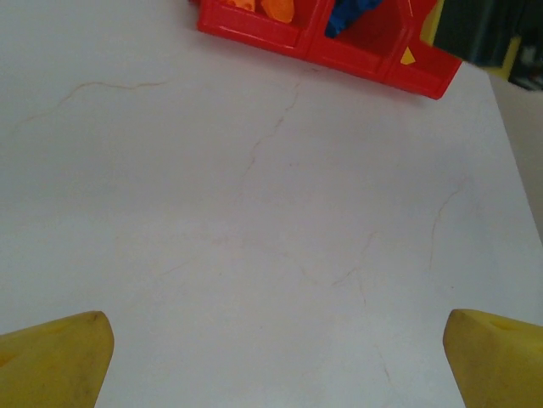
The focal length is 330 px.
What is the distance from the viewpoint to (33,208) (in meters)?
0.232

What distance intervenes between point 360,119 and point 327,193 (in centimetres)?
12.5

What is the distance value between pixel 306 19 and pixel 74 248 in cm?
30.7

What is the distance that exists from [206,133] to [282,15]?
155mm

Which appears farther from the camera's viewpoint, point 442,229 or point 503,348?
point 442,229

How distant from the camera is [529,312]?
0.508 metres

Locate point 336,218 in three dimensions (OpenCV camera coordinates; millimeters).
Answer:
(71, 16, 366)

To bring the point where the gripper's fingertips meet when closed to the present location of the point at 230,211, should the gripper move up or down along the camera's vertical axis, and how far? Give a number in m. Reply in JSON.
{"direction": "up", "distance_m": 0.028}

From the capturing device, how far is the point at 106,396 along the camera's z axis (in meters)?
0.224

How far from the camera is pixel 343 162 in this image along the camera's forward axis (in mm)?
393

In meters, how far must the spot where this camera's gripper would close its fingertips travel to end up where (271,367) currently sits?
0.220

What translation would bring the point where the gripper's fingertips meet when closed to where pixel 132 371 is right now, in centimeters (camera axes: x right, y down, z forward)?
(-10.1, 8.5, 14.2)

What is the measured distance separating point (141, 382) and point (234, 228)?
0.138 metres

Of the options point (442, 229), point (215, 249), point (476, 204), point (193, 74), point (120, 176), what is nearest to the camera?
point (120, 176)

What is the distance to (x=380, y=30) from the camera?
41.7cm

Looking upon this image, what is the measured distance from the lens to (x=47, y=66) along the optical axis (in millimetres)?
260

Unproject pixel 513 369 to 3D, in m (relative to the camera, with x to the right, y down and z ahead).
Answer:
(0.049, 0.034, 0.067)

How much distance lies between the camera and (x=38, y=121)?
247mm

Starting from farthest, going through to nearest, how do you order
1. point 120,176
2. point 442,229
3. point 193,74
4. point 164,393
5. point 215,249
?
point 442,229, point 193,74, point 215,249, point 120,176, point 164,393

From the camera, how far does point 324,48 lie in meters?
0.368

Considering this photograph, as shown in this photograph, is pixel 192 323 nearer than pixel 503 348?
No

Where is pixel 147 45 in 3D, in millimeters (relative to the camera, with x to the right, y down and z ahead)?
(-116, -146, 307)

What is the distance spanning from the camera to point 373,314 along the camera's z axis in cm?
35.7

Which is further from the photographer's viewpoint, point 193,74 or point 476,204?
point 476,204

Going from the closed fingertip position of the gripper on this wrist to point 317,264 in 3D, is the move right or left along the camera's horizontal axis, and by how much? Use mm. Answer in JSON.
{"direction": "right", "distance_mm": 45}

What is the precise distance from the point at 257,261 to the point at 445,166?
352 millimetres

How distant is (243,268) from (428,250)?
10.33 inches
